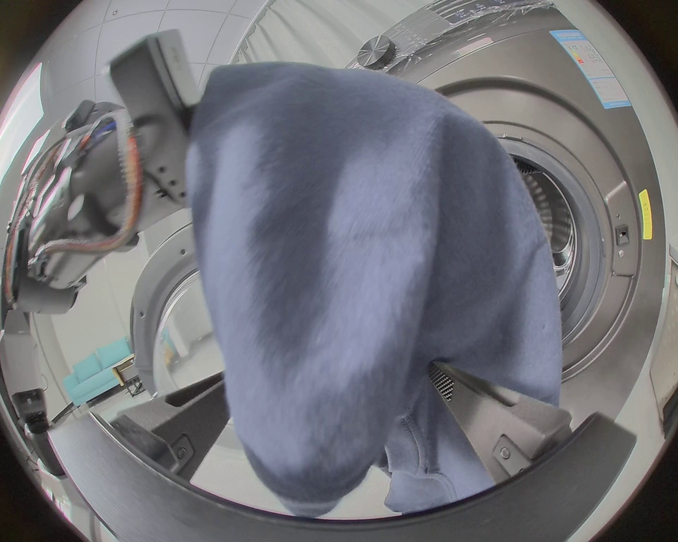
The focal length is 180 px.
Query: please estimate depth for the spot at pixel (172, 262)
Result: Roughly 22.4 cm from the viewpoint.
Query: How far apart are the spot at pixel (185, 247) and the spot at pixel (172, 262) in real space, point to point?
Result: It comes to 3.4 cm.
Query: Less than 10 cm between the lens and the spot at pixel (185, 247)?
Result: nope
